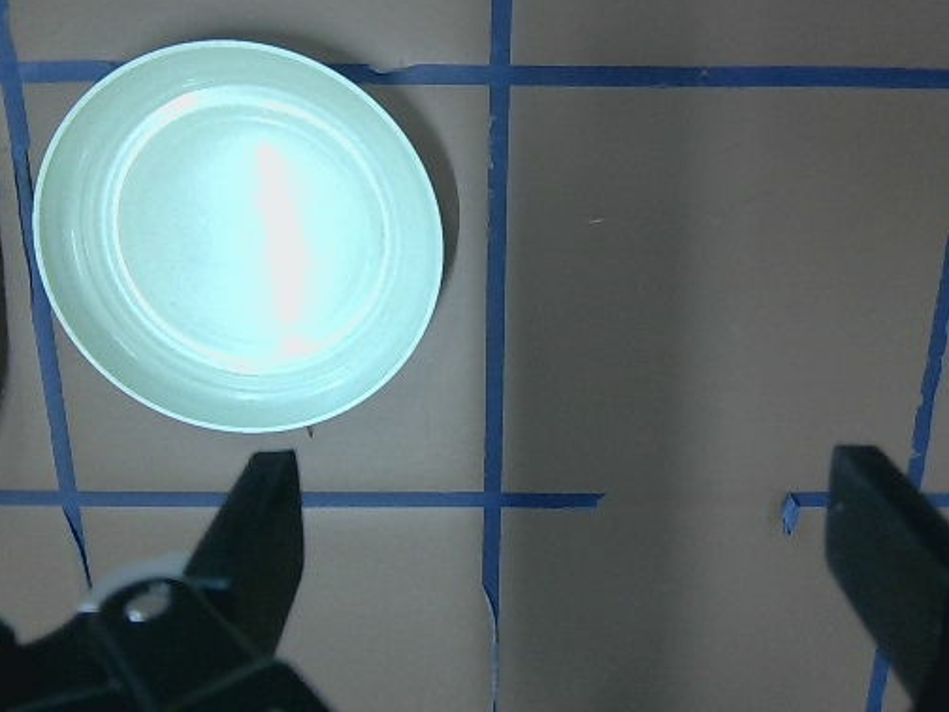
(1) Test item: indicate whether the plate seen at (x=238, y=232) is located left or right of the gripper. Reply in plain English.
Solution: To bring the tool in line with the plate seen at (x=238, y=232), nudge it left.
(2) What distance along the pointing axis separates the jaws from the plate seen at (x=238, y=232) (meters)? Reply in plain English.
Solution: In the pointing direction, the distance still to close between the jaws and the plate seen at (x=238, y=232) is 0.289m.
